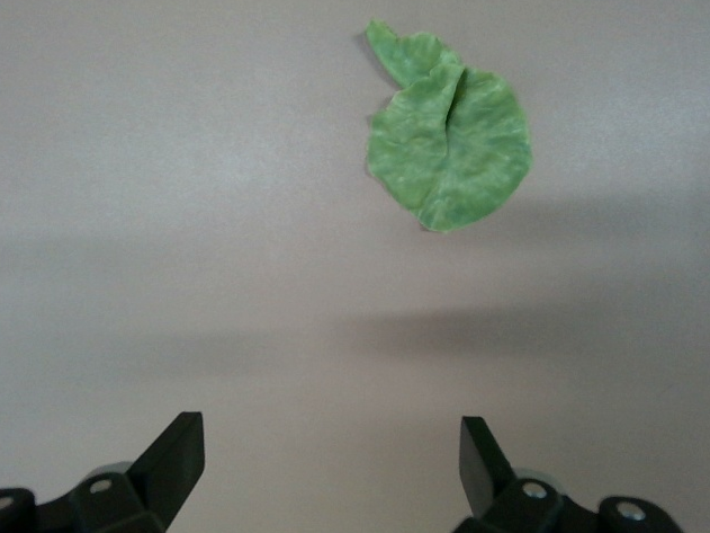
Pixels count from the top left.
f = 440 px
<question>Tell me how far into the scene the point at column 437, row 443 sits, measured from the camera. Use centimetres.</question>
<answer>Approximately 34.6 centimetres.</answer>
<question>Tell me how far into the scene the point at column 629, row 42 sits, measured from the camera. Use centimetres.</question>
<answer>Approximately 28.5 centimetres.</answer>
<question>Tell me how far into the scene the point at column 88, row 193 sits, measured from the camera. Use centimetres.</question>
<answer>Approximately 33.0 centimetres.</answer>
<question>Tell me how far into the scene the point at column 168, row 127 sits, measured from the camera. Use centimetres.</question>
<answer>Approximately 31.7 centimetres.</answer>
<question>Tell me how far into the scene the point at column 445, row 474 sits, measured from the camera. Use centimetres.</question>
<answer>Approximately 35.0 centimetres.</answer>
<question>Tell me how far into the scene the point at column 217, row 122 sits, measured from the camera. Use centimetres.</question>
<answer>Approximately 31.4 centimetres.</answer>
